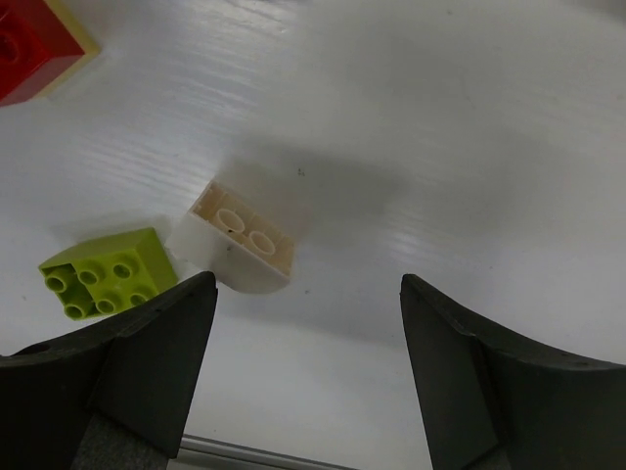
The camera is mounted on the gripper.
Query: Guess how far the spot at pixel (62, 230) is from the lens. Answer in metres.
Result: 0.178 m
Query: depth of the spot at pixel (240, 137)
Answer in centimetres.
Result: 15.6 cm
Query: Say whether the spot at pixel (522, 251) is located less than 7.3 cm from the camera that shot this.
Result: nope
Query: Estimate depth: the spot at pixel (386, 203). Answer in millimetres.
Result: 169 mm
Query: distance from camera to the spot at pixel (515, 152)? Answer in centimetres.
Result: 15.7 cm
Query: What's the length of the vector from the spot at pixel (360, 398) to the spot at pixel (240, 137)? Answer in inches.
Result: 6.5 in
